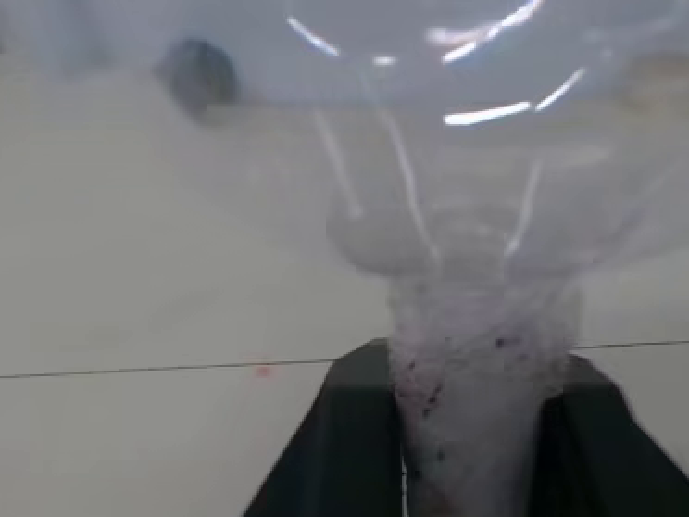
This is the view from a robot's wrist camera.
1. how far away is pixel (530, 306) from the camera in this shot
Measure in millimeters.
69 mm
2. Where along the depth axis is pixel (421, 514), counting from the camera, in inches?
3 in
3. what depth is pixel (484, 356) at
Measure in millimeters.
68 mm
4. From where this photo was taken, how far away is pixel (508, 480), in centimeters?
8 cm
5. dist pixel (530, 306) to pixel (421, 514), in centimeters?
3 cm
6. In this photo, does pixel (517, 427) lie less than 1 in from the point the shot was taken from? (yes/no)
No
